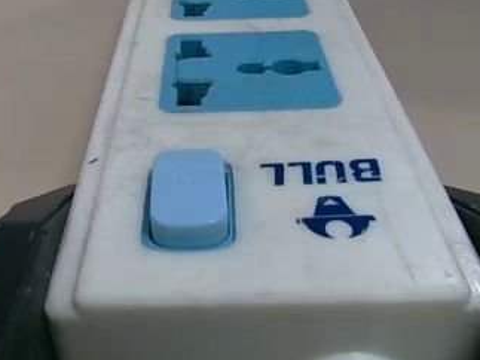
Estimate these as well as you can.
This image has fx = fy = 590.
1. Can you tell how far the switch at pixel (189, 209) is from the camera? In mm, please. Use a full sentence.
The switch at pixel (189, 209) is at a depth of 78 millimetres.
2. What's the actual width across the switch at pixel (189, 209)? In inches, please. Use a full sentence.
The width of the switch at pixel (189, 209) is 0.4 inches.
